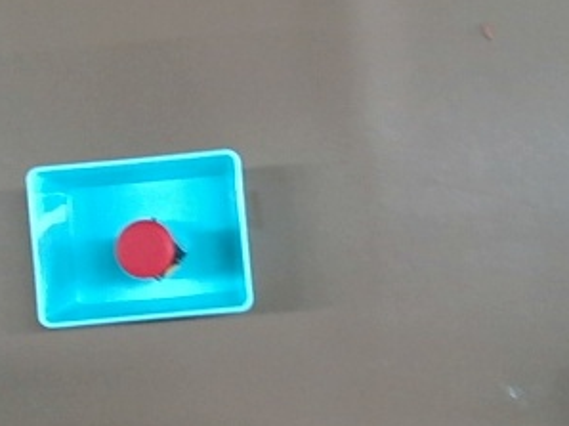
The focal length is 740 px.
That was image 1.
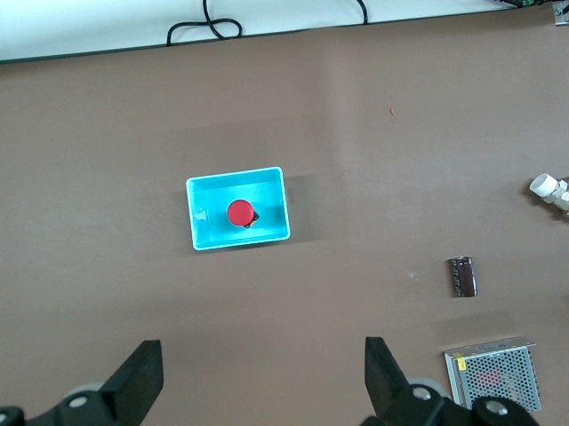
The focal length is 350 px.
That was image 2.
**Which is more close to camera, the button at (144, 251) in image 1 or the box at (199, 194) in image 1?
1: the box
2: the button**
2: the button

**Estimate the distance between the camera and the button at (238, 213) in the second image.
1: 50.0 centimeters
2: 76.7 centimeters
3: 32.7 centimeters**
1: 50.0 centimeters

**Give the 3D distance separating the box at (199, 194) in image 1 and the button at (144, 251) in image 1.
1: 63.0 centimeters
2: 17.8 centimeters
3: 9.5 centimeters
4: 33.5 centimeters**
3: 9.5 centimeters

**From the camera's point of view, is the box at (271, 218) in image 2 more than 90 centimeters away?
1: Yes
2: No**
2: No

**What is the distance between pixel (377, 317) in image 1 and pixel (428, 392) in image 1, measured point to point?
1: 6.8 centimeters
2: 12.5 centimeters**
1: 6.8 centimeters

